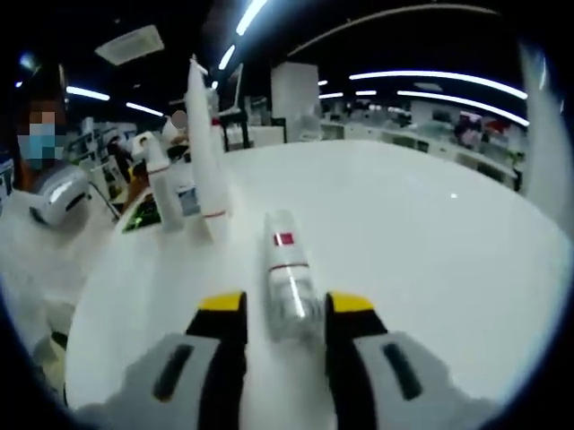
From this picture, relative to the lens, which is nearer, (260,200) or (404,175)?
(260,200)

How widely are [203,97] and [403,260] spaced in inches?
8.97

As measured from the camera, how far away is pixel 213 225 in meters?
0.18

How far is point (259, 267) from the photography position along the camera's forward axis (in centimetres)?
15.7

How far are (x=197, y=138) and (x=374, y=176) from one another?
1.142 ft

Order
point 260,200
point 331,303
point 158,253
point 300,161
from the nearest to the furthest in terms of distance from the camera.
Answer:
point 331,303, point 158,253, point 260,200, point 300,161

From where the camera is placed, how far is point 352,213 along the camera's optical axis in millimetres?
230

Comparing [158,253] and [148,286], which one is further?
[158,253]

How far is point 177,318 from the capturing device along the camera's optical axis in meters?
0.11

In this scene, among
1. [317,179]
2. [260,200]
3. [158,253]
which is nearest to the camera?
[158,253]

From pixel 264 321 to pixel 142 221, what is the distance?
254 mm

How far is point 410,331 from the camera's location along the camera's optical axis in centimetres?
8.5

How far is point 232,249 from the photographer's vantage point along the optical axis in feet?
0.59

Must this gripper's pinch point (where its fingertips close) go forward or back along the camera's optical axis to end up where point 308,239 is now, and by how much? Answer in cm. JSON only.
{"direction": "forward", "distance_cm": 6.1}

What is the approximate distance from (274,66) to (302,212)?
17.215 feet

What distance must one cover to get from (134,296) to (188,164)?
0.60 meters

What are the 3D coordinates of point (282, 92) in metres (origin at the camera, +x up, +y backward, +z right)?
(2.965, -3.984, -0.056)

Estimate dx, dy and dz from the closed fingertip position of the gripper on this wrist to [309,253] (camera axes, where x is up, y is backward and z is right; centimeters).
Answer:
(1.7, -4.1, 1.1)

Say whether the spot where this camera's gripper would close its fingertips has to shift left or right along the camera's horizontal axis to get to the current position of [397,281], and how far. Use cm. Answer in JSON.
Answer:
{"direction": "right", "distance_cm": 8.1}

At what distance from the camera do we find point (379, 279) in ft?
0.43

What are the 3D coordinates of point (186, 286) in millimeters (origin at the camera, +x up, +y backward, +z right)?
(-63, -135, -83)

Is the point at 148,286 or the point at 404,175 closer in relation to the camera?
the point at 148,286

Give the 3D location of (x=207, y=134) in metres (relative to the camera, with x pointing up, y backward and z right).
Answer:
(0.066, -0.141, -0.066)

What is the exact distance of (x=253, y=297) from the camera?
12.8 centimetres

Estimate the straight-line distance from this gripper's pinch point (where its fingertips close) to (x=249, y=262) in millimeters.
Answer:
56

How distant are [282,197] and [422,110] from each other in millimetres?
5347

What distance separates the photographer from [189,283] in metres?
0.14
